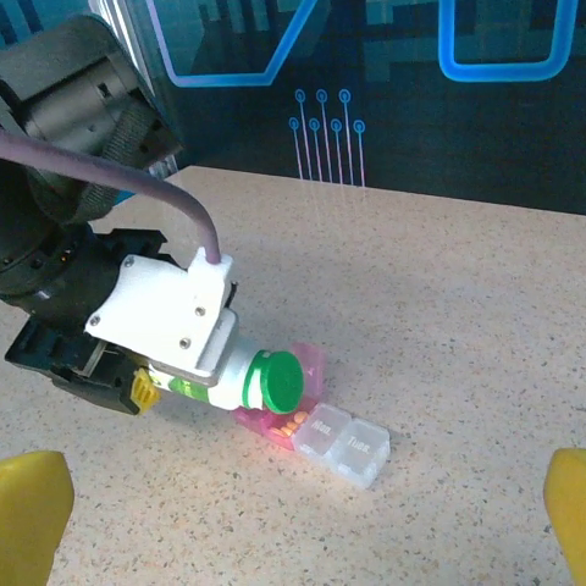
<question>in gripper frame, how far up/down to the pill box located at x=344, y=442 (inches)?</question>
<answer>down by 5.9 in</answer>
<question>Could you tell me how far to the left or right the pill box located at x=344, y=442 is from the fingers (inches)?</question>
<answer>right by 1.1 in</answer>
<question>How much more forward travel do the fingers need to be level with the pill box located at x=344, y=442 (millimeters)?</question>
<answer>169 mm</answer>
